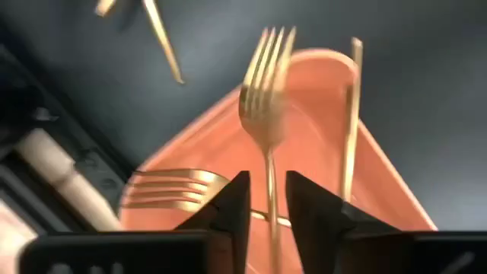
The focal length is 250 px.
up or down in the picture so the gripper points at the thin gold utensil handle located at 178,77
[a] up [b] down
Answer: a
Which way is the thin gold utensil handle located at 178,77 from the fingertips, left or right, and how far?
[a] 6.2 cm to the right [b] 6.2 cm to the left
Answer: b
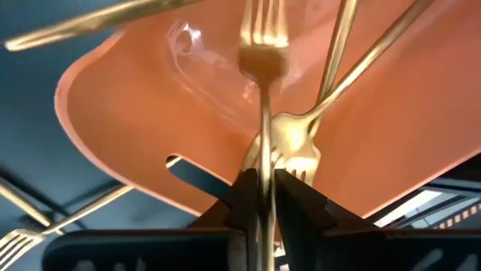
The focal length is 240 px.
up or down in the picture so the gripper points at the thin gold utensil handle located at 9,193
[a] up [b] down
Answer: b
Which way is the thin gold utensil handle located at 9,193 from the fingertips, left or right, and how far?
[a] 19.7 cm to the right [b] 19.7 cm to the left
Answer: b
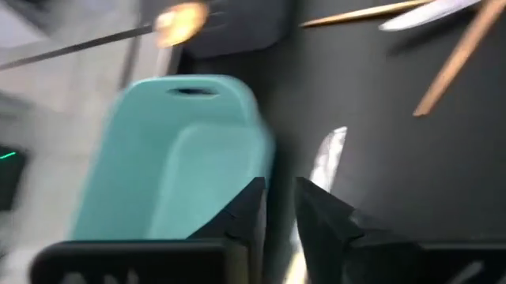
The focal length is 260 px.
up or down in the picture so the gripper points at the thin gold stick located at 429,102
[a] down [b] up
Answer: b
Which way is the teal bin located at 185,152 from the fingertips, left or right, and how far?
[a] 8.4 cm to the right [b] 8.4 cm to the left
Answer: b
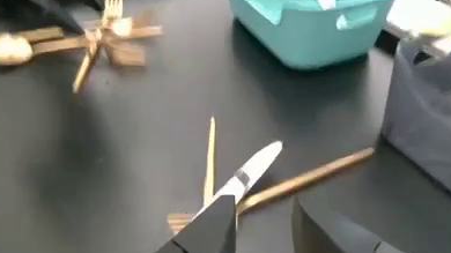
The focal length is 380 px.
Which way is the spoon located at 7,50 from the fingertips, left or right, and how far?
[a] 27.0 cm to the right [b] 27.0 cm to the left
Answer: b
